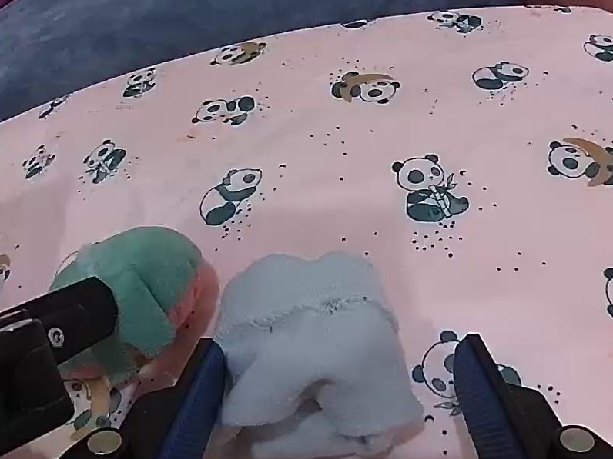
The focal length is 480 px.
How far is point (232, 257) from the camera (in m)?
0.188
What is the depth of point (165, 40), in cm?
42.2
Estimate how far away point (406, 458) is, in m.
0.131
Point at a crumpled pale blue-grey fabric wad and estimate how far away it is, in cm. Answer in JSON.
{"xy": [316, 356], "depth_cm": 10.9}
